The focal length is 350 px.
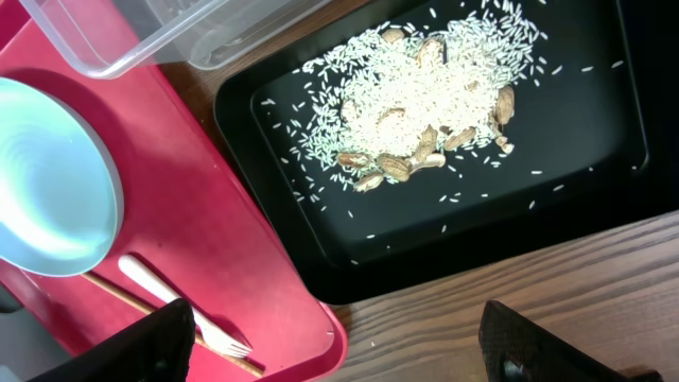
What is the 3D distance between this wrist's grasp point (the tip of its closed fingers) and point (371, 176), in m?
0.18

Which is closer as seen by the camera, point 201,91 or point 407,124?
point 407,124

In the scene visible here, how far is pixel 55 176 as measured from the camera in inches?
12.26

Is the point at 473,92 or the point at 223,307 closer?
the point at 473,92

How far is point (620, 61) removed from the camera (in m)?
0.22

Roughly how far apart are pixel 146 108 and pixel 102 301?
0.728 feet

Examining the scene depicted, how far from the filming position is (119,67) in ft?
0.54

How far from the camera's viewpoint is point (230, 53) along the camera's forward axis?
0.831ft

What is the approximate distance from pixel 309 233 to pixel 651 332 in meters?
0.29

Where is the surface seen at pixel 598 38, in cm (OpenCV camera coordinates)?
(16.6, -9.6, 21.6)

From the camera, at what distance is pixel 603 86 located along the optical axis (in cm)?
22.4

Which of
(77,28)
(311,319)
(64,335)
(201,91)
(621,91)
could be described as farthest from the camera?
(64,335)

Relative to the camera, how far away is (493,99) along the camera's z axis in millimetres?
232

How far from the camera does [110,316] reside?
1.200 feet

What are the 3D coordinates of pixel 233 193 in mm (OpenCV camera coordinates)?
(-87, 3, 293)

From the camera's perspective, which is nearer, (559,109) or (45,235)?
(559,109)

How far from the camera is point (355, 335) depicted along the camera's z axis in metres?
0.33

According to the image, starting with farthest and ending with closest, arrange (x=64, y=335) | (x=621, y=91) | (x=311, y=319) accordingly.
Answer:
(x=64, y=335) > (x=311, y=319) > (x=621, y=91)

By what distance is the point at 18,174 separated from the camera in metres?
0.32

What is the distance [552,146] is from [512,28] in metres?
0.09

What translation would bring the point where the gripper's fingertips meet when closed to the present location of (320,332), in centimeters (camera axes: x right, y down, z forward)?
(-1.5, 10.2, 23.4)

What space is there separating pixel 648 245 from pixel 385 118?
21.9 centimetres

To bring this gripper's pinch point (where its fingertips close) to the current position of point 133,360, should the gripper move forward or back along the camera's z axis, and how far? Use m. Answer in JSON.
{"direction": "back", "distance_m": 0.027}

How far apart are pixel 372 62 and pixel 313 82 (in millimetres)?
45

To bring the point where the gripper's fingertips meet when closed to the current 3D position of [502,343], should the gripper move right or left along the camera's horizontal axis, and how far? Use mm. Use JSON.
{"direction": "right", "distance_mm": 40}

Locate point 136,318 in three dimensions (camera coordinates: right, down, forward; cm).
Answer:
(-21.1, 13.6, 36.1)

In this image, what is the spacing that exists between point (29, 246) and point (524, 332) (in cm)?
44.1
